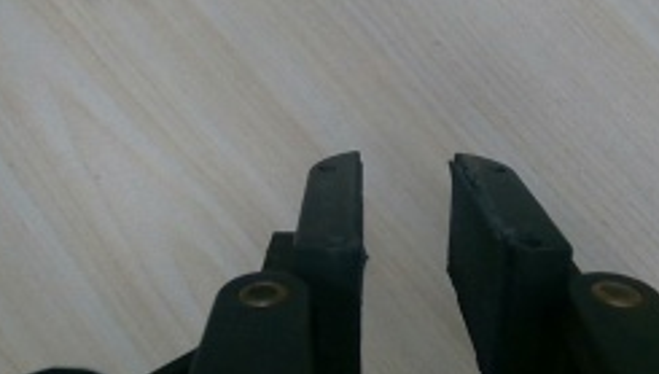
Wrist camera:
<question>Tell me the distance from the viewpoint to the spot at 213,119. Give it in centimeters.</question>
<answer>15.5 cm or so.</answer>
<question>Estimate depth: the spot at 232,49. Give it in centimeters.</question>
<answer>15.6 cm.</answer>
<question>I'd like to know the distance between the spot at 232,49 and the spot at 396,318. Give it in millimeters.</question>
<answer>Straight line: 82 mm.</answer>
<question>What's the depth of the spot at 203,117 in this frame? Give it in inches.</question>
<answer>That's 6.1 in.</answer>
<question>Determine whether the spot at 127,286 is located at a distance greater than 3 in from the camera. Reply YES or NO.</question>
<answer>YES.</answer>
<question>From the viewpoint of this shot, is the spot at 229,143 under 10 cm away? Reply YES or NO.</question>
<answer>NO.</answer>
